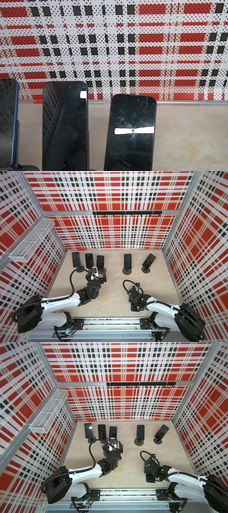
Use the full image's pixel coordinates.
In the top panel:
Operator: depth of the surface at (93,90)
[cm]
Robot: 63.8 centimetres
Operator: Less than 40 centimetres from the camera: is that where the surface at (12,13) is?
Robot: no
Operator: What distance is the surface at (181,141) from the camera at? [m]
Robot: 0.412 metres
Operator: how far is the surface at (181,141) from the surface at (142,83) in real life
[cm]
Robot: 24.1 centimetres
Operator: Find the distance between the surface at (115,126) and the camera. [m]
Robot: 0.277 metres
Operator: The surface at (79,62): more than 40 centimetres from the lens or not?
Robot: yes
